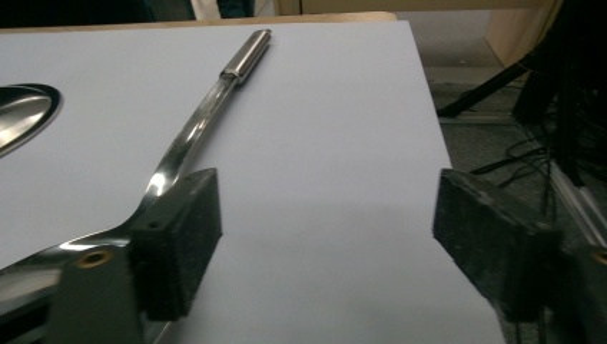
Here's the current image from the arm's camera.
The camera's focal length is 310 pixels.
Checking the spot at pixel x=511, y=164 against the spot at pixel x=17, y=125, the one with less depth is the spot at pixel x=17, y=125.
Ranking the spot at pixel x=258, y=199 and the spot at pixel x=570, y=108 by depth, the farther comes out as the spot at pixel x=570, y=108.
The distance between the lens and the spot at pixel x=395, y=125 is 0.209 meters.
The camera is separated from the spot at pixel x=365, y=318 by 0.123 meters.
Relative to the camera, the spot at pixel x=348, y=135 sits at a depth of 0.208 meters.
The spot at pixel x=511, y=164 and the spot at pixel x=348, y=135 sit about 1.092 meters from each other.
